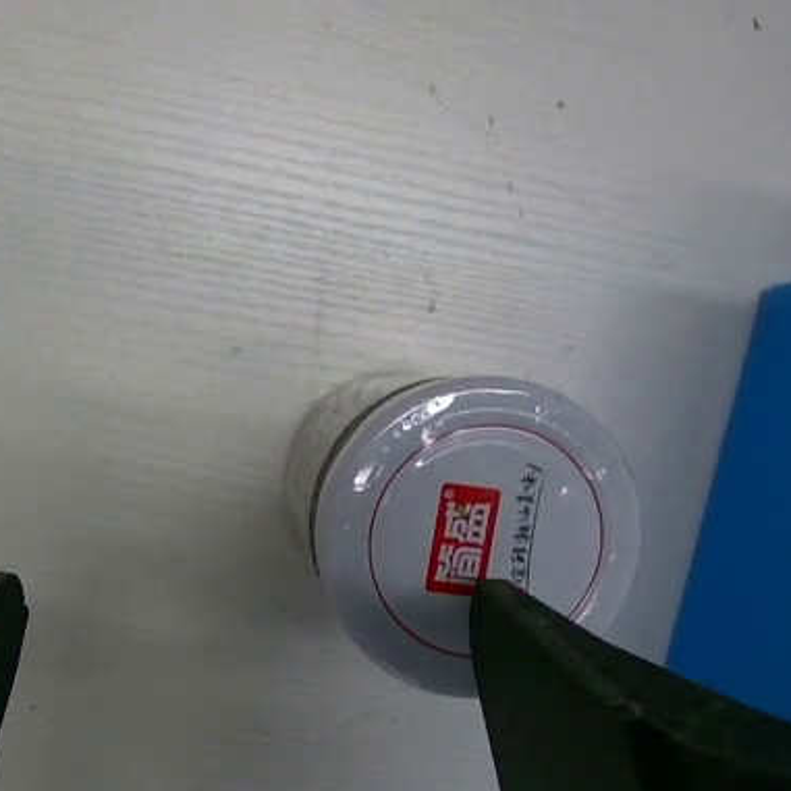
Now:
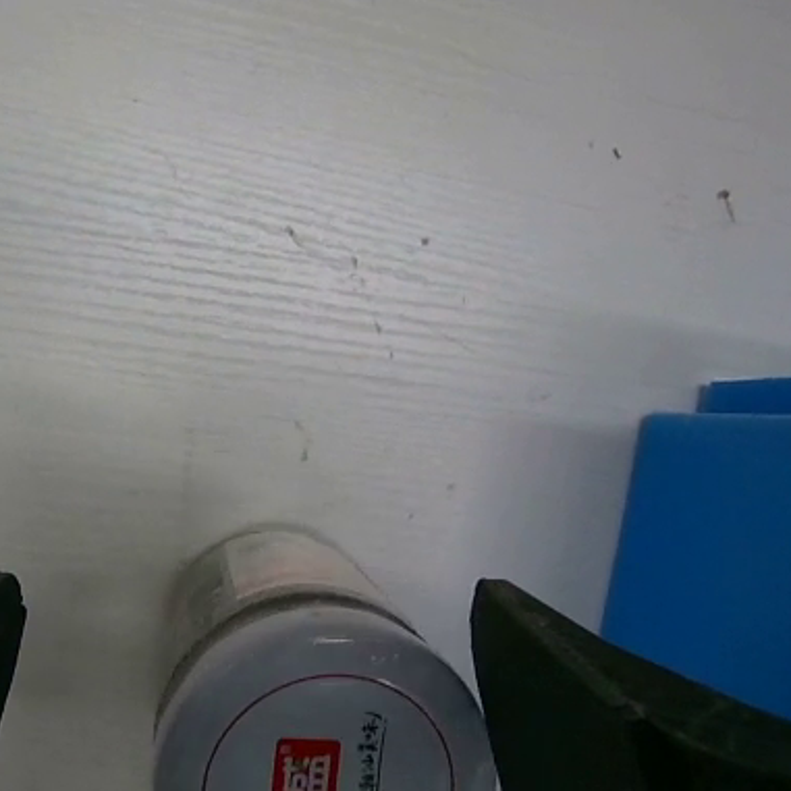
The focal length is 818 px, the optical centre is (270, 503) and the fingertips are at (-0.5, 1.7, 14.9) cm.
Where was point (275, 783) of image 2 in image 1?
[437, 527]
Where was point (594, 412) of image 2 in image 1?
[717, 282]
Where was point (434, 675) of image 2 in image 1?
[591, 432]
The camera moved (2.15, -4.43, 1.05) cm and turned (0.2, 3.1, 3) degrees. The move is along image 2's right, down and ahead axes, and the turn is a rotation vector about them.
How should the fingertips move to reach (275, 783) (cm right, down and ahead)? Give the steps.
Match in image 1: (437, 527)
Lens distortion: small
With the camera's turn undone = (437, 527) rotated by (-0.2, -3.1, -3) degrees = (392, 522)
Shift in y = 522 - 783 = -261 px
Pixels from centre = 522 - 503 = 19 px
Depth = (focal length · move down - pixels from centre · move ahead) / shift = (818 · (-4.43) - 19 · 1.05) / (-261) = (-3623.74 - 19.95) / (-261) = -3643.69 / (-261) = 14.0 cm
Right of the camera = (x - centre x) · depth / focal length = (275 - 270) · 14.0 / 818 = 0.1 cm
Down from the camera = (y - centre y) · depth / focal length = (783 - 503) · 14.0 / 818 = 4.8 cm
From the fingertips = (right, down, depth) - fingertips = (0.1, 4.8, 14.0) - (-0.5, 1.7, 14.9) = (0.6, 3.1, -0.9) cm
Would closing now pinch that exact spot? maybe
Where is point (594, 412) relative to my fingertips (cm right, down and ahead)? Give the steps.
Match in image 1: (717, 282)
Lens distortion: small
With the camera's turn undone = (717, 282) rotated by (-0.2, -3.1, -3) degrees = (649, 270)
Shift in y = 270 - 412 = -142 px
Pixels from centre = 270 - 503 = -233 px
Depth = (focal length · move down - pixels from centre · move ahead) / shift = (818 · (-4.43) - (-233) · 1.05) / (-142) = (-3623.74 - (-244.65)) / (-142) = -3379.09 / (-142) = 23.8 cm
Right of the camera = (x - centre x) · depth / focal length = (594 - 270) · 23.8 / 818 = 9.4 cm
Down from the camera = (y - centre y) · depth / focal length = (412 - 503) · 23.8 / 818 = -2.6 cm
From the fingertips = (right, down, depth) - fingertips = (9.4, -2.6, 23.8) - (-0.5, 1.7, 14.9) = (9.9, -4.3, 8.9) cm
Would closing now pinch that exact spot? no
